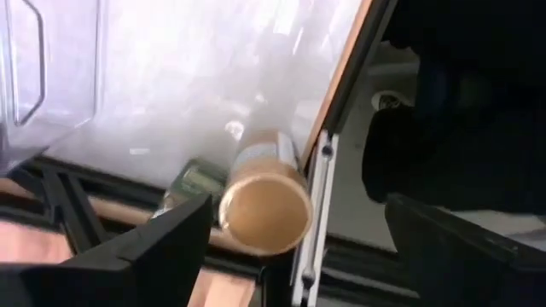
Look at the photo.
**Is pixel <170, 107> less than 10 centimetres away from where the picture was taken? Answer yes or no.**
No.

**How far away from the viewer does pixel <302, 93> sit? No need to be exact. Say it as you would aloud.**
Twenty-five centimetres.

**Depth ordering question: pixel <228, 29> in front of pixel <367, 278> relative to the camera? Answer yes or no.**
Yes.

**If you measured from the camera, would pixel <284, 24> or pixel <66, 146> be closer?**
Pixel <284, 24>.

**How far off is pixel <260, 89> from whoever took this picture? No need to be exact. Say it as you would aloud.**
Twenty-five centimetres.

**How far is it from pixel <367, 278> over to pixel <302, 93>? No need to be exact. Say it as you would aloud.**
Twenty-three centimetres.

**How distant is pixel <284, 24> from pixel <228, 29>? No need to be exact. Say it as you would aloud.**
Five centimetres.

